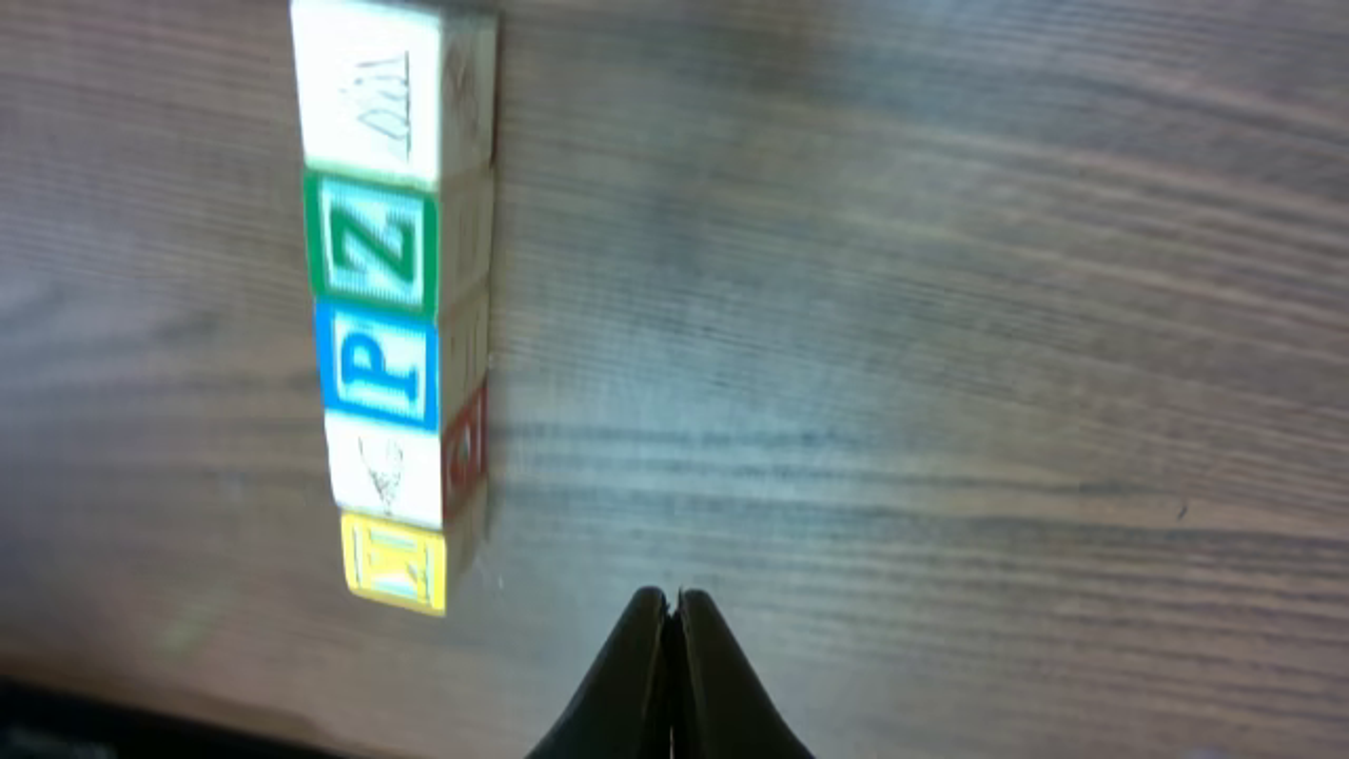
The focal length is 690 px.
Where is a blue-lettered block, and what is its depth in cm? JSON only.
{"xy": [376, 346], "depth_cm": 15.5}
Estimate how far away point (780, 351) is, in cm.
17.3
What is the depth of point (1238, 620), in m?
0.190
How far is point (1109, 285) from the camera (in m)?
0.152
